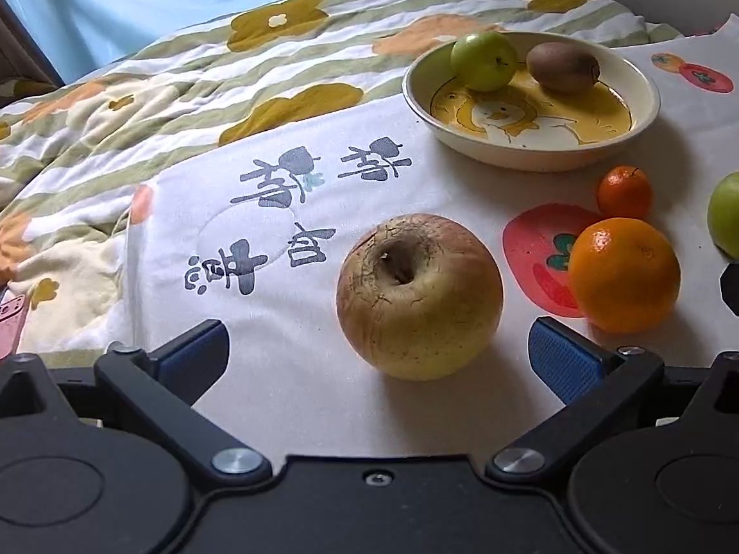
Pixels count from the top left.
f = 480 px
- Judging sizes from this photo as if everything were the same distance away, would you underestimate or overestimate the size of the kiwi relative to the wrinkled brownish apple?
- underestimate
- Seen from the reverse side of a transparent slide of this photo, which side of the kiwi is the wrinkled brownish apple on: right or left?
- right
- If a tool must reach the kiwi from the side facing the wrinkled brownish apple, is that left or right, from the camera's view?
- left
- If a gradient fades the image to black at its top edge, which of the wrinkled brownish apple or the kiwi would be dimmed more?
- the kiwi
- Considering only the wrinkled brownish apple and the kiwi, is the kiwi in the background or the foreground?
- the background
